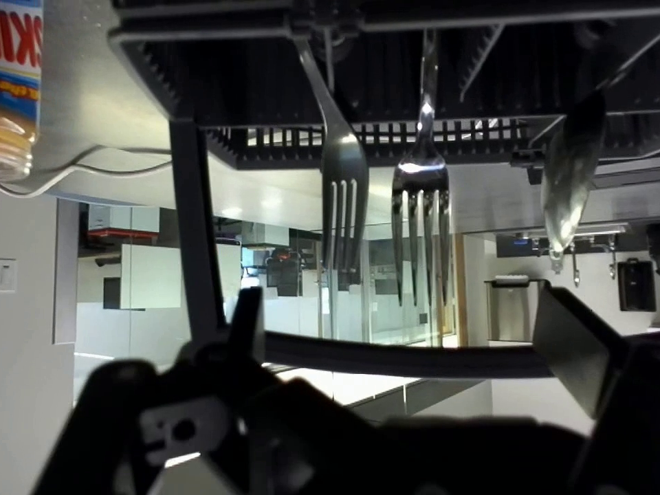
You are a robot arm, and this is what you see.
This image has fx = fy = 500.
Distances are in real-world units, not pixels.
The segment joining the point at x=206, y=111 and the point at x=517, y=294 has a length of 323.2 cm.
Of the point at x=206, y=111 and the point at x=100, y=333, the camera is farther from the point at x=100, y=333.
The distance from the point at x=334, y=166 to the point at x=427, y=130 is 3.9 cm.
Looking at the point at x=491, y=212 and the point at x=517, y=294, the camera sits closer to the point at x=491, y=212.
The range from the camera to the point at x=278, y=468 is 9.9 cm.
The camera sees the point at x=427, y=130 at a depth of 20.3 cm.
